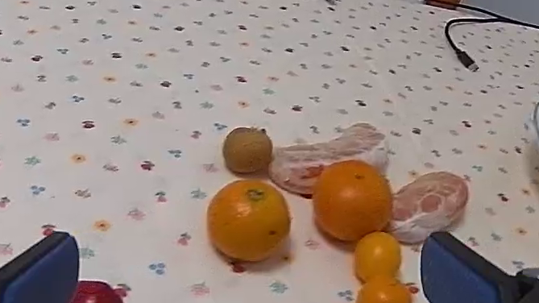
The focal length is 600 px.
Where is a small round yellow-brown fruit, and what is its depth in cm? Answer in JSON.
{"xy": [247, 150], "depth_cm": 31.8}
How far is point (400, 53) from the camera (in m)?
0.52
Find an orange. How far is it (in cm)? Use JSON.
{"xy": [247, 219], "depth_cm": 25.7}
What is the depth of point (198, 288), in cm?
25.1
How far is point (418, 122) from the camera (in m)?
0.42
